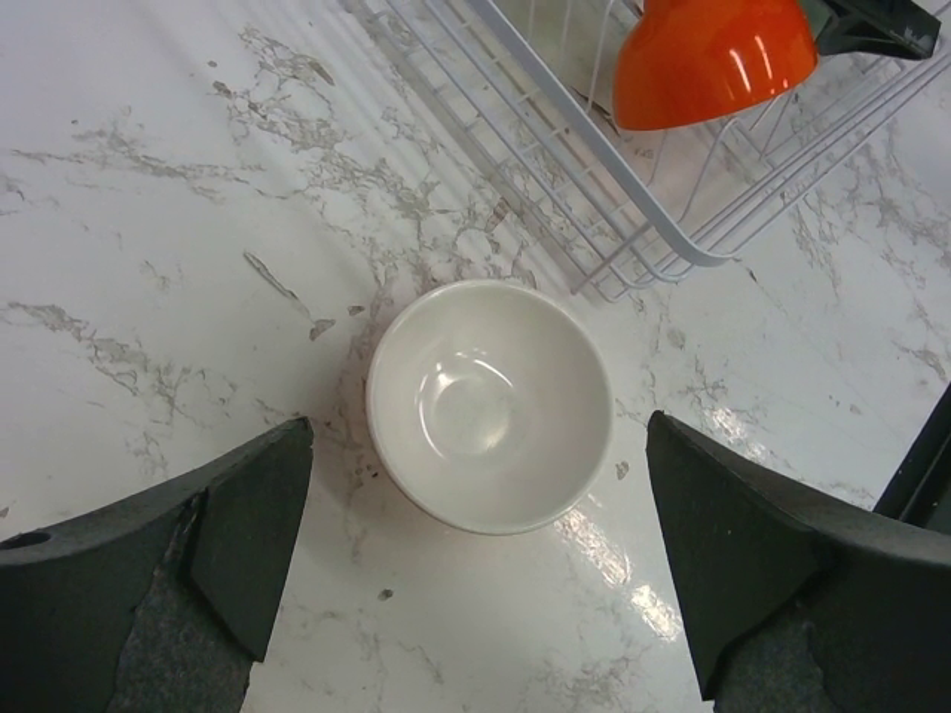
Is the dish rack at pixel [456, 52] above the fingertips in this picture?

Yes.

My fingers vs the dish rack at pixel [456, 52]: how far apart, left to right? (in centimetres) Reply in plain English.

That's 1.6 centimeters to the left.

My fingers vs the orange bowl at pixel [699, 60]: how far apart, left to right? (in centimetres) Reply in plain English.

That's 11.1 centimeters to the right.

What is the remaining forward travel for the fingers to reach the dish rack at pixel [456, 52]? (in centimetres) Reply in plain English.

It's 31.8 centimeters.

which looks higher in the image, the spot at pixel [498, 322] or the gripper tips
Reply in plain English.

In the image, the spot at pixel [498, 322] appears higher than the gripper tips.

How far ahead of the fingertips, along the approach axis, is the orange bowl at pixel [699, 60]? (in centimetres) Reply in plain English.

22.3 centimeters ahead.

